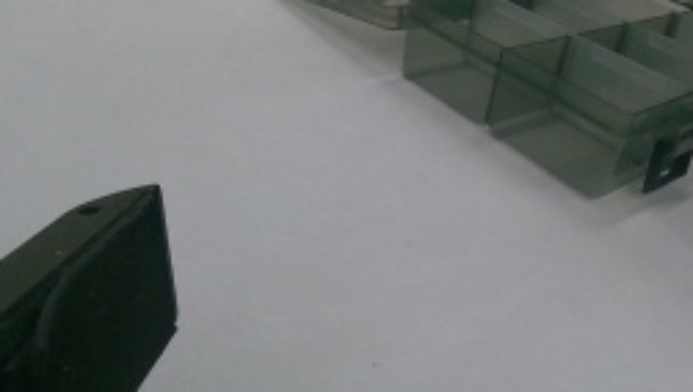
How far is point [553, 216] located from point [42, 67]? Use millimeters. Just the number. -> 235
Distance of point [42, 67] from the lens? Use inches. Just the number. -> 11.2
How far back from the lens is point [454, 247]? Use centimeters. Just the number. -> 20.8
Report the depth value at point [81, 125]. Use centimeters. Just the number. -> 24.9
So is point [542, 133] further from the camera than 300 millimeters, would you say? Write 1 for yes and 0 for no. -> 0
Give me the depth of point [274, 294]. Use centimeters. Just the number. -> 18.5
